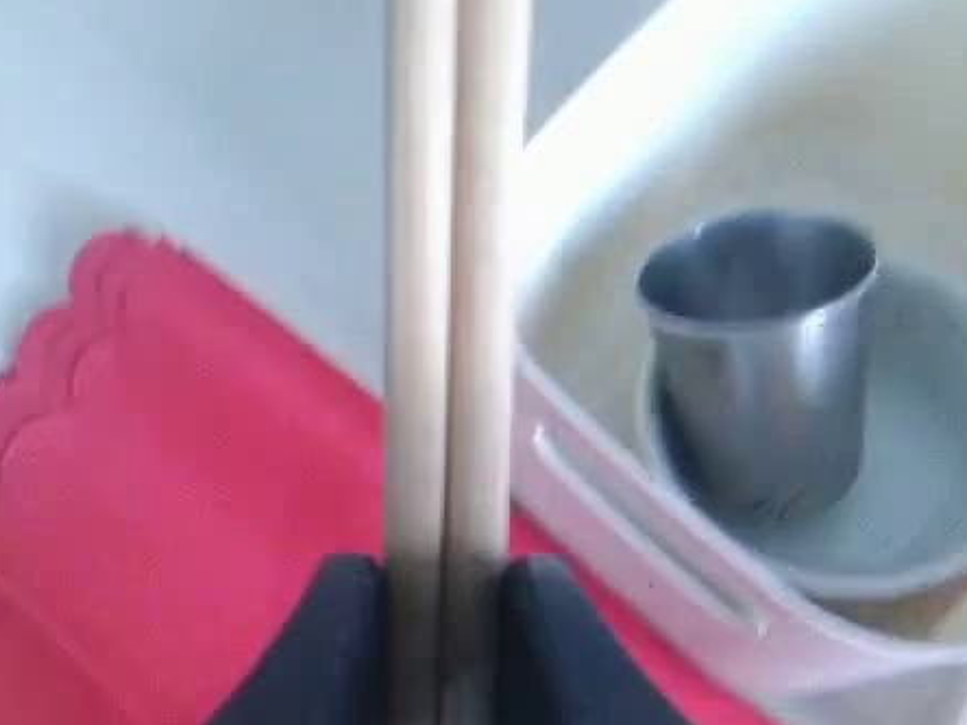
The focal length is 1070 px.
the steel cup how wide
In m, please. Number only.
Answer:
0.067
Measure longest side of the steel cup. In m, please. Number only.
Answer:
0.105
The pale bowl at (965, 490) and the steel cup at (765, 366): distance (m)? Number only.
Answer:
0.095
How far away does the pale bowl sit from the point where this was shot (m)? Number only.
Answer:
0.367
